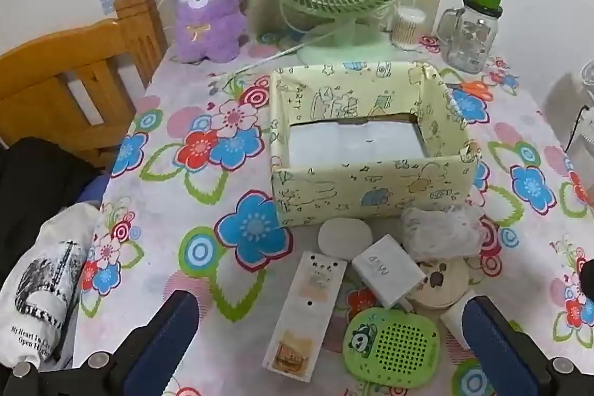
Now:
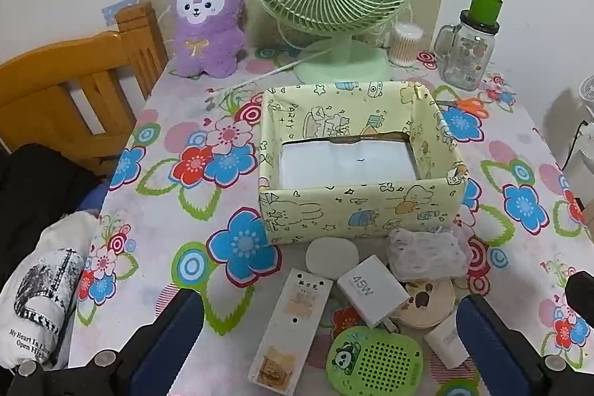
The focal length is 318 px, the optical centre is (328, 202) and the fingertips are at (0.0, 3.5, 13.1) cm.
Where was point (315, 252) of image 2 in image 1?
[328, 233]
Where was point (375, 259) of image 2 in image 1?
[389, 239]
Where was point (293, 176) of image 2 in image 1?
[301, 158]
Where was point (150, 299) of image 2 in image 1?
[156, 287]
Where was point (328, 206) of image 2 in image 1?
[342, 184]
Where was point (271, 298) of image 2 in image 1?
[283, 281]
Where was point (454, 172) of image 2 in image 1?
[466, 150]
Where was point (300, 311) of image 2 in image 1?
[315, 293]
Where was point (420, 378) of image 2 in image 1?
[437, 359]
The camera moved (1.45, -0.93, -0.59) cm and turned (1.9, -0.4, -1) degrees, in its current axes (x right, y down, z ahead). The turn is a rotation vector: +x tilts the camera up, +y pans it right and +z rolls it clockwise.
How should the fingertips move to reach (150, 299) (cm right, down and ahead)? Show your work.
In image 1: (156, 287)
Lens distortion: too large to triangulate
Estimated depth: about 29.6 cm
Right of the camera: about -19.4 cm
Down from the camera: about 10.6 cm
Offset = (right, down, depth) - fingertips = (-19.4, 10.6, 29.6) - (0.0, 3.5, 13.1) = (-19.4, 7.1, 16.5) cm
Between the fingers? no
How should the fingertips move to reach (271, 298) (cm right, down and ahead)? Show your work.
In image 1: (283, 281)
Lens distortion: too large to triangulate
Estimated depth: about 30.9 cm
Right of the camera: about -5.8 cm
Down from the camera: about 9.7 cm
Offset = (right, down, depth) - fingertips = (-5.8, 9.7, 30.9) - (0.0, 3.5, 13.1) = (-5.8, 6.2, 17.8) cm
Between the fingers? no
